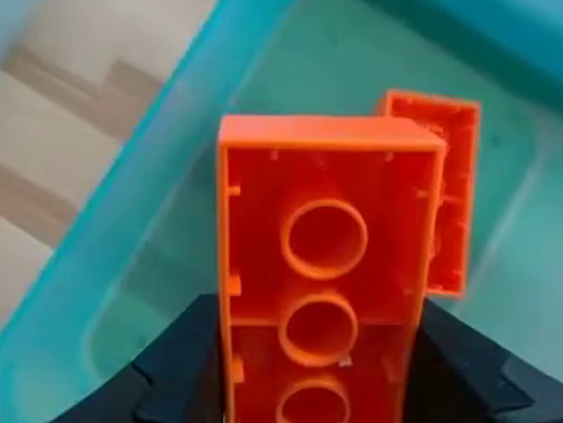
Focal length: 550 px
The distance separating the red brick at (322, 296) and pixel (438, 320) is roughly 21 millimetres.
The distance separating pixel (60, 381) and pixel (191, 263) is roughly 60 millimetres.
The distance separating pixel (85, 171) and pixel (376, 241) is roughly 137 millimetres.
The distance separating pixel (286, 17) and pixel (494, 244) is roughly 114 millimetres.
